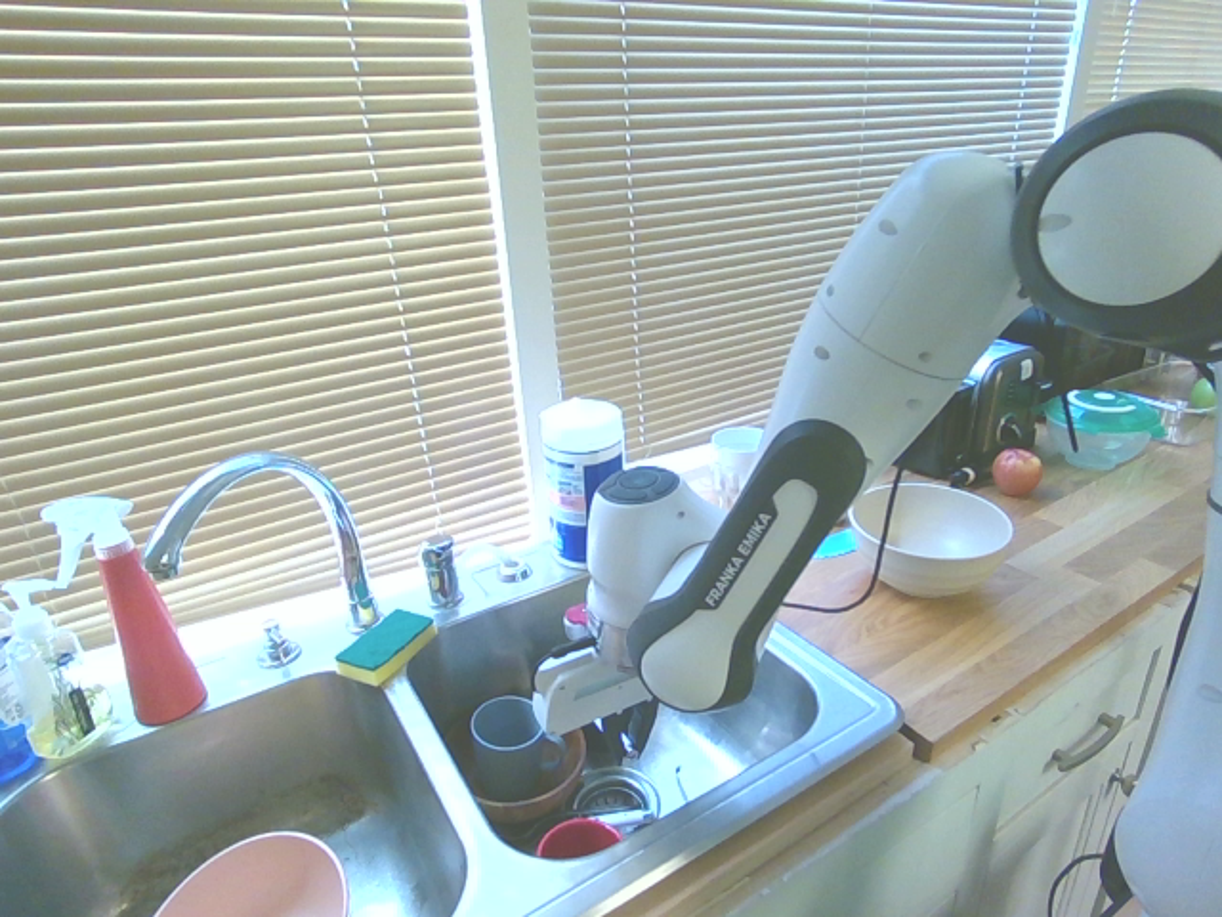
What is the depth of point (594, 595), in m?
0.676
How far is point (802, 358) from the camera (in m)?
0.475
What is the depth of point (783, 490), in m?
0.467
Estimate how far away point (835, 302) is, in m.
0.458
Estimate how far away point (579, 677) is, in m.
0.682
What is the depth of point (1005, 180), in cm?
39.8
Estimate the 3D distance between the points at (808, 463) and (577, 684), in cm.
34.0
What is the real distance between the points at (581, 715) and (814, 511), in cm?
35.6
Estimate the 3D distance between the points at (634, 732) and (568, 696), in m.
0.138
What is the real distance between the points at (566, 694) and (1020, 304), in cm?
48.0
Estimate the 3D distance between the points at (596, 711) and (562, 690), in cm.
5.8
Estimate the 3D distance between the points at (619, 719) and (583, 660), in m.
0.101
